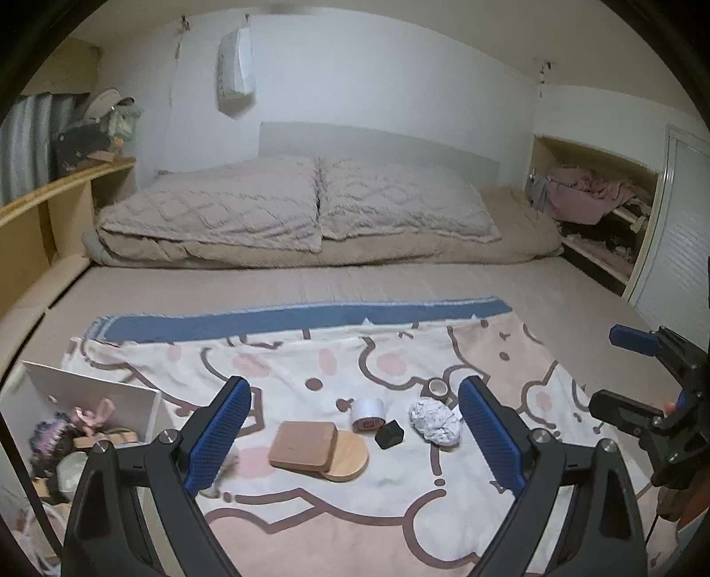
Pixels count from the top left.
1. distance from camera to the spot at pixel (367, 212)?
77.7 cm.
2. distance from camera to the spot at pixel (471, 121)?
99.4 cm.
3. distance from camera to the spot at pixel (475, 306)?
61.6 cm.
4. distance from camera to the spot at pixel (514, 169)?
116.9 cm.
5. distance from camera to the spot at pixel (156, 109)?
65.7 cm.
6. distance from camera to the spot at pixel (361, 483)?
26.4 cm.
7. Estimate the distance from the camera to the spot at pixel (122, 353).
32.4 cm.
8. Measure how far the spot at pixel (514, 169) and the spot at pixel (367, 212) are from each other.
104.5 cm.
